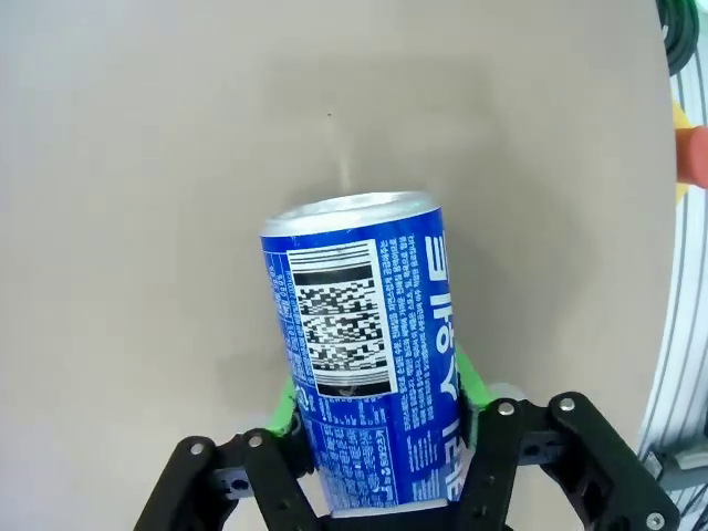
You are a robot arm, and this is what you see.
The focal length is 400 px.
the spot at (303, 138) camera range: 130 millimetres
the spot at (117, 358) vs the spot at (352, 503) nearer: the spot at (352, 503)
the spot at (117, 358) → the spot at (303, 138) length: 124 millimetres
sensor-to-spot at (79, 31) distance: 119 millimetres
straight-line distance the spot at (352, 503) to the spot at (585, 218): 128 millimetres
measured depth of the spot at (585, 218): 134 millimetres
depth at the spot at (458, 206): 135 millimetres
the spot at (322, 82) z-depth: 125 millimetres
